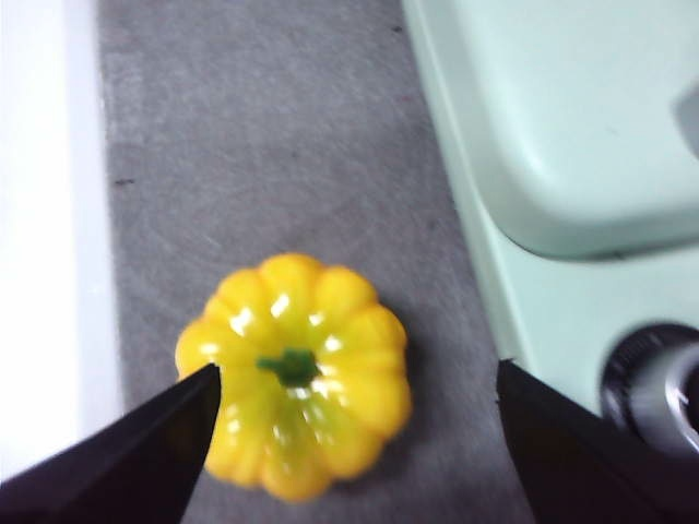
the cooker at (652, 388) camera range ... 14cm.
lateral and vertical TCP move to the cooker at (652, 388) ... 8cm to the right and 1cm down.
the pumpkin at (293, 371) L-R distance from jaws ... 2cm to the left.
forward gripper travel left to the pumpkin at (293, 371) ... 3cm.
